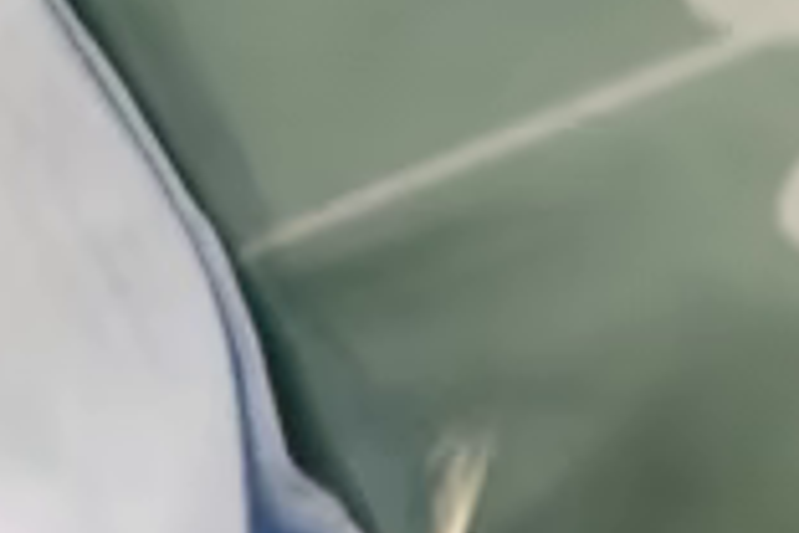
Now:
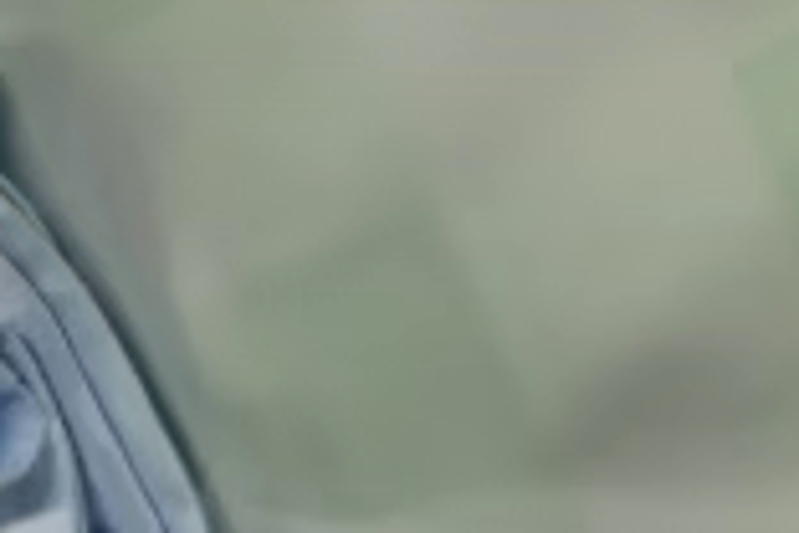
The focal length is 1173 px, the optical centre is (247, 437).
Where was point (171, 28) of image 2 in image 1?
out of view
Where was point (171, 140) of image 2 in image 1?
out of view
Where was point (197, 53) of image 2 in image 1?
out of view
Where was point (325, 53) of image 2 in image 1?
out of view
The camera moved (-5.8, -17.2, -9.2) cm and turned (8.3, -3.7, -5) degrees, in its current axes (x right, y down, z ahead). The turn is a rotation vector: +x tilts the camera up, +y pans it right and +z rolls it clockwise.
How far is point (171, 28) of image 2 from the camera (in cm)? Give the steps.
Match in image 1: out of view, so can't triangulate
Estimated depth ≈ 19.3 cm
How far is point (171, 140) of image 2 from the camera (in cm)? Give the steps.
Match in image 1: out of view, so can't triangulate
Estimated depth ≈ 20.2 cm
